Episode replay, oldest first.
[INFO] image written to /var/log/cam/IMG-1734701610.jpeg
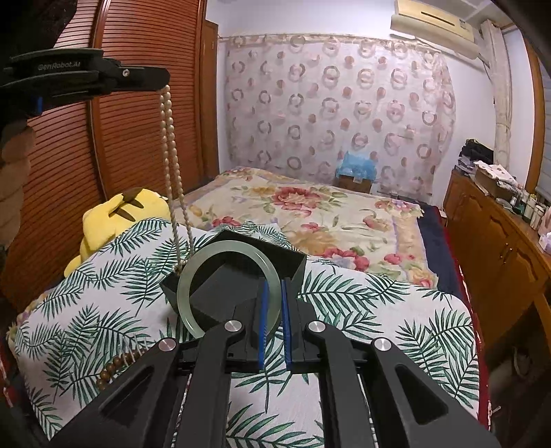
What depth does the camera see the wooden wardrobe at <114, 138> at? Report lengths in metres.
0.66
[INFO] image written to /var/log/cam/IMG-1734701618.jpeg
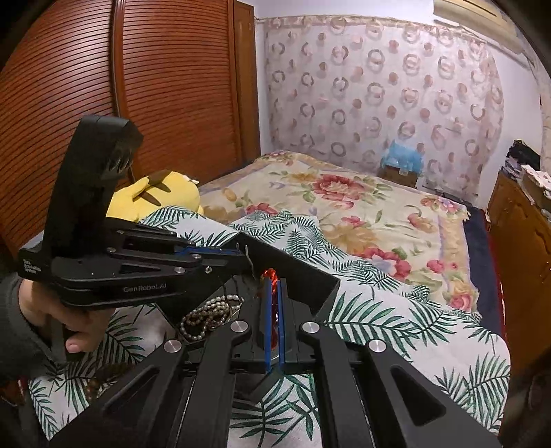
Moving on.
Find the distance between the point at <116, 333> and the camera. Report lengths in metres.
0.19
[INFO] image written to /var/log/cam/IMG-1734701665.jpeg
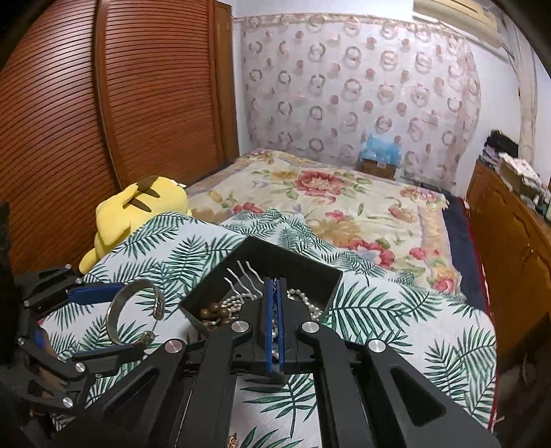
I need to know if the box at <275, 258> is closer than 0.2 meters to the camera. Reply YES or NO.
NO
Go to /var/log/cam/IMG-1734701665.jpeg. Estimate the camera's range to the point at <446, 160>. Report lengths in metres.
1.35
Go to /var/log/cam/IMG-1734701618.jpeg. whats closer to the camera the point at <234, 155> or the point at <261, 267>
point at <261, 267>
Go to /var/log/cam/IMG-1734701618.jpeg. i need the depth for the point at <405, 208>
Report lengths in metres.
0.90
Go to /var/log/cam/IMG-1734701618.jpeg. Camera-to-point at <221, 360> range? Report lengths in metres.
0.06
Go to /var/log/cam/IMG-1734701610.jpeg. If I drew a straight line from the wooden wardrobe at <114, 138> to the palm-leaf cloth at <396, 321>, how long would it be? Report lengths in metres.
1.10
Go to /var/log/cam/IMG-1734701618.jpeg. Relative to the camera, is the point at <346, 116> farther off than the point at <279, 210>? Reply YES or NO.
YES
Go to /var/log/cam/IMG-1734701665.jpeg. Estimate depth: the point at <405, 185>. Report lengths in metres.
1.09
